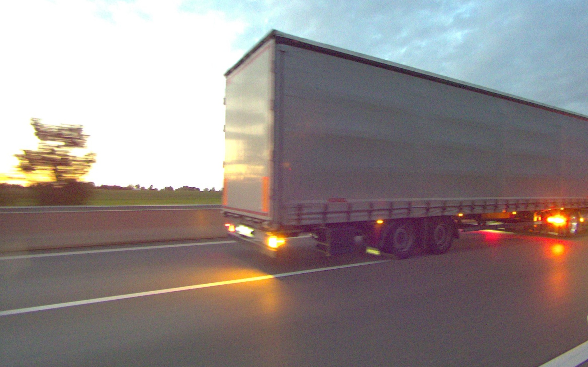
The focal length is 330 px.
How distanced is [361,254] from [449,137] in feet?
11.5

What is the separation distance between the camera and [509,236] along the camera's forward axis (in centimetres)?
1074

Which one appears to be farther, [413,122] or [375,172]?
[413,122]

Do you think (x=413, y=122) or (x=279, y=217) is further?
(x=413, y=122)

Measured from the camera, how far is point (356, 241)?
20.6 feet

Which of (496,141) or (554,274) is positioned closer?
(554,274)

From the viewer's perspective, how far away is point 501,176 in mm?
8859

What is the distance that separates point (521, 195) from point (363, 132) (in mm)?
6115

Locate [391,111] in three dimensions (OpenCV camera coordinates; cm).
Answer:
(199, -141, 672)

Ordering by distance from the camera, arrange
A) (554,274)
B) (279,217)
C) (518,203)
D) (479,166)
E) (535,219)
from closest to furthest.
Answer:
(279,217)
(554,274)
(479,166)
(518,203)
(535,219)

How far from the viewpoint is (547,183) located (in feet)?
33.5

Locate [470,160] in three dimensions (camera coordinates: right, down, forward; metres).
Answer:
(4.32, -0.54, 8.10)

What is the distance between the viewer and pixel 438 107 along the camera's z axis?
7516 millimetres

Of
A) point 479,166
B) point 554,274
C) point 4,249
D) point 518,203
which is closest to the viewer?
point 554,274

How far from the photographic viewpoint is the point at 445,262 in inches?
268

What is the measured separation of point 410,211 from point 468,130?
2699mm

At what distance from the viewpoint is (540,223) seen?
10.1 m

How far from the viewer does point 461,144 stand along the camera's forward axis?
798cm

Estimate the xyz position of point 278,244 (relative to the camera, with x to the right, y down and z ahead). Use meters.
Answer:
(-0.26, 0.97, 5.36)

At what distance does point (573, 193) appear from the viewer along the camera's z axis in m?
11.1

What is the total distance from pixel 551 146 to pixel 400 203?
682 centimetres

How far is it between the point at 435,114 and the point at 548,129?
17.4 feet

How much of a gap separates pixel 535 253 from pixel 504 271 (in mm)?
2512
